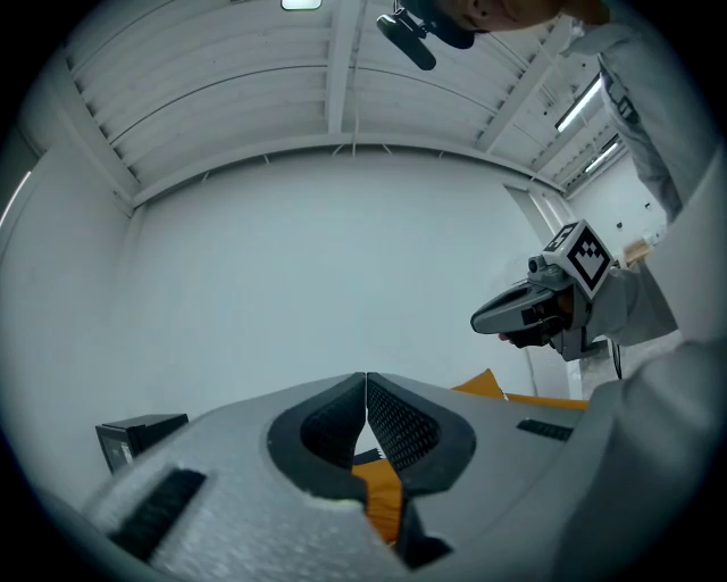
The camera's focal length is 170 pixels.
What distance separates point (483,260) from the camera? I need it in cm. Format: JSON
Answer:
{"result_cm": 116.9}
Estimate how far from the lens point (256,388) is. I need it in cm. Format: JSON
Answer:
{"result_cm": 66.6}
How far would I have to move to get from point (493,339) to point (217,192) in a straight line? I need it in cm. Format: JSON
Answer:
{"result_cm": 231.1}
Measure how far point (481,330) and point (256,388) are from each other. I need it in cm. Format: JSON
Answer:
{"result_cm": 91.7}
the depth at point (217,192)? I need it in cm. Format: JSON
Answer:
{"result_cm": 102.4}
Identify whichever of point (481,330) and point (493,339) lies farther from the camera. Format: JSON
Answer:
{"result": "point (493,339)"}
